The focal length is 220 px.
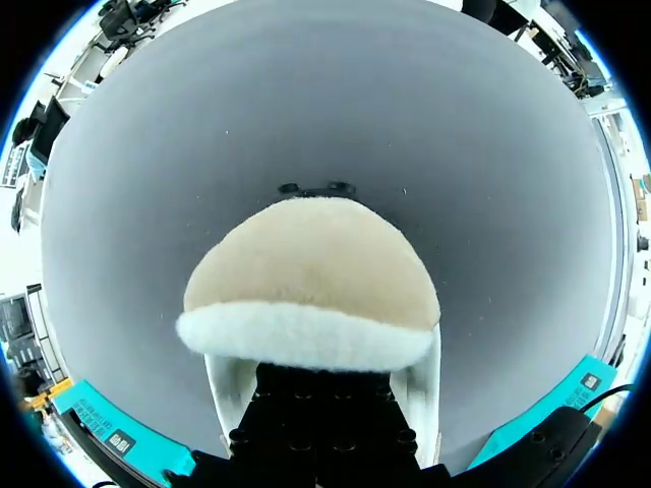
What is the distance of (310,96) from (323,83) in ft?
0.057

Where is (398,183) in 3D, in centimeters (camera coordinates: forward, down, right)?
(13.7, -4.5, 5.1)

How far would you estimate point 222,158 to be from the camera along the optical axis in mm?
139

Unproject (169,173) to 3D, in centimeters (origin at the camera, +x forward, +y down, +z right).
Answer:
(14.1, -6.5, -13.2)

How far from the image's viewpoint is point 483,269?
13.7 cm

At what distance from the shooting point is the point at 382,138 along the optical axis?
0.136m

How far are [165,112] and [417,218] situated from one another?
0.835 feet

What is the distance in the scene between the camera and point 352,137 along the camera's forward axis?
0.448ft

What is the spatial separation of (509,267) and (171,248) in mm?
286

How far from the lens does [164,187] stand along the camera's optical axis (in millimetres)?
142

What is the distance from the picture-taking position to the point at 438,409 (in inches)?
5.58

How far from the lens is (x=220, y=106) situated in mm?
138

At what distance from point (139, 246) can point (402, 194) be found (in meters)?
0.225

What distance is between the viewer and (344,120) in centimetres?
13.6

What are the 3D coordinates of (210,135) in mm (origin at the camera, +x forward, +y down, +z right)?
(139, -92, -92)

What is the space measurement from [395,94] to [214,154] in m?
0.152

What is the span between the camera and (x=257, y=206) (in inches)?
5.51
